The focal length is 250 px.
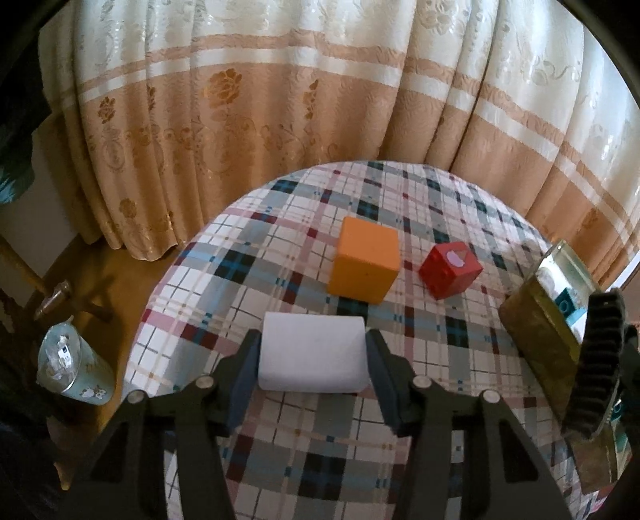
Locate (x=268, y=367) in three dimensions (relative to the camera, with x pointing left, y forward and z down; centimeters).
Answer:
(2.0, 10.2, 4.2)

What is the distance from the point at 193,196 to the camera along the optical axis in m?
0.579

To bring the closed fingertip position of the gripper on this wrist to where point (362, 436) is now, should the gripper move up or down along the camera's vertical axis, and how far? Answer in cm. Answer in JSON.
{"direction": "down", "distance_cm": 5.2}

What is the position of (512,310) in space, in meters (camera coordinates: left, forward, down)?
(-0.171, 0.157, 0.032)

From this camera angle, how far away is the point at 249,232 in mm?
180

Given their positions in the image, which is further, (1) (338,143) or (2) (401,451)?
(1) (338,143)

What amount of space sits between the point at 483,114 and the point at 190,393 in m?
0.475

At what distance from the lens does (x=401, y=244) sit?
0.206m

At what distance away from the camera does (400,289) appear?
6.88 inches

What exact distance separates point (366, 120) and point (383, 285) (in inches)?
13.26

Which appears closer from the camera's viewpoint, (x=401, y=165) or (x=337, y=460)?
(x=337, y=460)

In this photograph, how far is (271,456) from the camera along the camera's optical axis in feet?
0.303

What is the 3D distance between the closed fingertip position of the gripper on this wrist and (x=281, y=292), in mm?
38

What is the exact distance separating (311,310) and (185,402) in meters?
0.099

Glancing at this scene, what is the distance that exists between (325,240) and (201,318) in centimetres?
10.9

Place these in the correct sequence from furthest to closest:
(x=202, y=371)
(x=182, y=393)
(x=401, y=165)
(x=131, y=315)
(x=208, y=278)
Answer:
(x=131, y=315) > (x=401, y=165) > (x=208, y=278) > (x=202, y=371) > (x=182, y=393)

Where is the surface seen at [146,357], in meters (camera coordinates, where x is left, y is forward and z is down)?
(0.092, 0.107, 0.047)

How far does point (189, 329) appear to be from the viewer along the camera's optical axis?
4.86 inches

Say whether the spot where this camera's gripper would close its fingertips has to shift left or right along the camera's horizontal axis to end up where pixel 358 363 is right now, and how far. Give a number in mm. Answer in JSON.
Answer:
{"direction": "right", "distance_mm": 22}

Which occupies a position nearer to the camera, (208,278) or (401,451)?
(401,451)

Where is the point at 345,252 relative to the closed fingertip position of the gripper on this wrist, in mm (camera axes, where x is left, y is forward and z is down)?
(-19, 8, -47)

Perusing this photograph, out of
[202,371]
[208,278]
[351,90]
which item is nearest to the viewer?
[202,371]

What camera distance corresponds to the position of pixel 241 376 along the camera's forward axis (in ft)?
0.266

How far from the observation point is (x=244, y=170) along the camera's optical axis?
52.9 centimetres

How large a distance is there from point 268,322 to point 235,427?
5.8cm

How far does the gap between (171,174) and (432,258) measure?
60.7 centimetres

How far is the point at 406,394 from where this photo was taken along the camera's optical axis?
0.232ft
